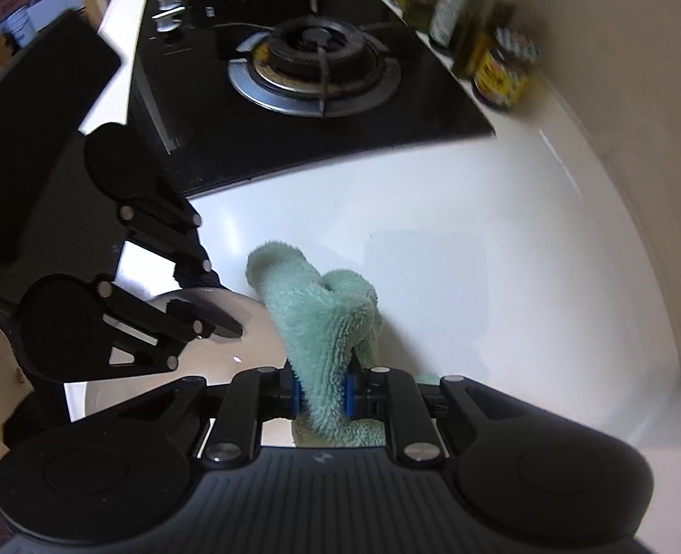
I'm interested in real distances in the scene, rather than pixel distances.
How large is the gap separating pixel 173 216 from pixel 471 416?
0.150 m

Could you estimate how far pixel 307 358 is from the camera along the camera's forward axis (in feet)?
0.329

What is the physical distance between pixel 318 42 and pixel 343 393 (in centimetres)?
34.7

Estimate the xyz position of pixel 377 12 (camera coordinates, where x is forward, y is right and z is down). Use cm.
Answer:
(40.6, 6.5, -40.9)

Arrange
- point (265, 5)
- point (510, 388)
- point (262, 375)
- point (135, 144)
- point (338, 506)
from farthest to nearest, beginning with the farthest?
1. point (265, 5)
2. point (510, 388)
3. point (135, 144)
4. point (262, 375)
5. point (338, 506)

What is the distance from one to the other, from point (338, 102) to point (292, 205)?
0.421 feet

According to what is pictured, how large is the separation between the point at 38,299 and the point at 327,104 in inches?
12.22

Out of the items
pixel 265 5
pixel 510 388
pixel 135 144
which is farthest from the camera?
pixel 265 5

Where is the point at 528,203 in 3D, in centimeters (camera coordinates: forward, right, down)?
(31.7, 20.2, -7.7)

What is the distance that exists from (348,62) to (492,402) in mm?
338

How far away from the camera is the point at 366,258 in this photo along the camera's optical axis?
0.276m

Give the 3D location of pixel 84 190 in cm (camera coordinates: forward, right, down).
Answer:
(9.6, -9.4, -3.2)

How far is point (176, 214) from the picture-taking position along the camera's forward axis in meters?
0.150

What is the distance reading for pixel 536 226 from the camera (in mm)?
309

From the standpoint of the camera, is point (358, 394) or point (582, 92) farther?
point (582, 92)

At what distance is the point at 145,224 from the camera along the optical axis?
0.130 m

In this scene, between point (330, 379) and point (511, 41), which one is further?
point (511, 41)

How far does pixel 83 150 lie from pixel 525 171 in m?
0.397

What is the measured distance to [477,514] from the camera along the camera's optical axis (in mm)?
39

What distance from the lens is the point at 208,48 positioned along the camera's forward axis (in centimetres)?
34.0

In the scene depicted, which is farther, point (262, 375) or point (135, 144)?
point (135, 144)

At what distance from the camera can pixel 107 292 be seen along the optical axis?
107mm

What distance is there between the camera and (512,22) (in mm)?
302
